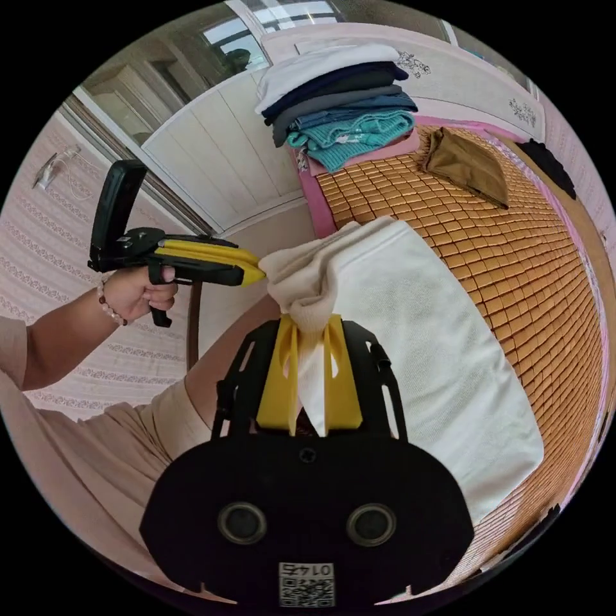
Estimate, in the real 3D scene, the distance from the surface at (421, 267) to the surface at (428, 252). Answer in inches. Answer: Roughly 1.1 inches in a straight line.
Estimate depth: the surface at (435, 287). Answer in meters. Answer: The camera is 0.193 meters from the surface at (435, 287).
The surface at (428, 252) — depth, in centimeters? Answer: Estimated at 20.4 centimeters.
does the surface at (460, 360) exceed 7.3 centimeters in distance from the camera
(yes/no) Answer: yes
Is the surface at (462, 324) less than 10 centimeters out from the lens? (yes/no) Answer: no
